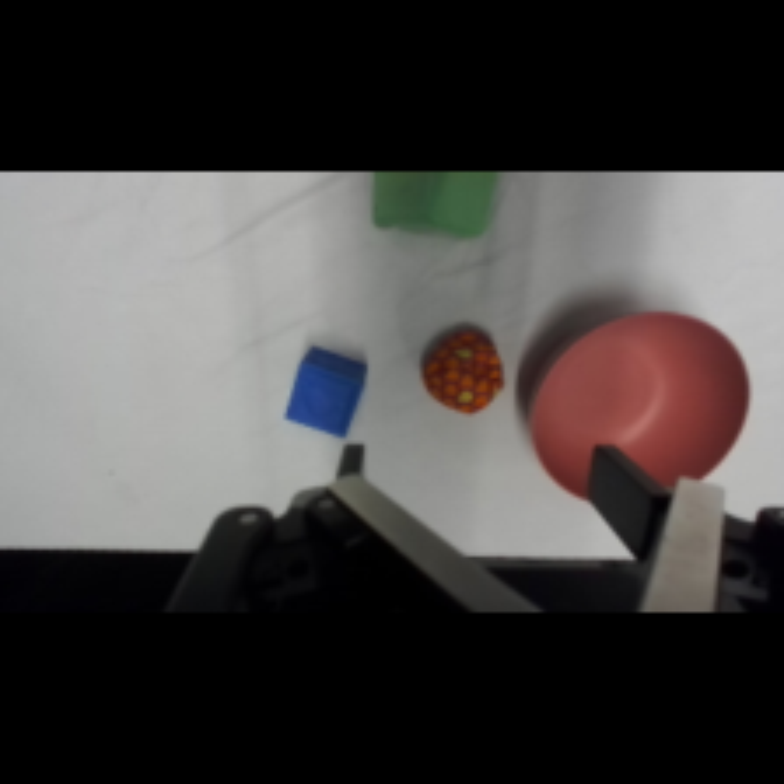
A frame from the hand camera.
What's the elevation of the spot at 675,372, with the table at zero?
It's 18 mm up.

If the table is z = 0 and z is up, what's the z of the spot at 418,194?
Its height is 41 mm.

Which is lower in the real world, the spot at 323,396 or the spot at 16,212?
The spot at 16,212 is lower.

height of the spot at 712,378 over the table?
Its height is 41 mm.

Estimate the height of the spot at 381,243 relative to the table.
Its height is 0 mm.

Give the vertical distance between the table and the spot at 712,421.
It's 44 mm up.

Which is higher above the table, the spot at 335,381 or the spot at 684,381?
The spot at 335,381 is higher.

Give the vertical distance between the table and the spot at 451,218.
It's 42 mm up.

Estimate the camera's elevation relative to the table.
It's 393 mm up.

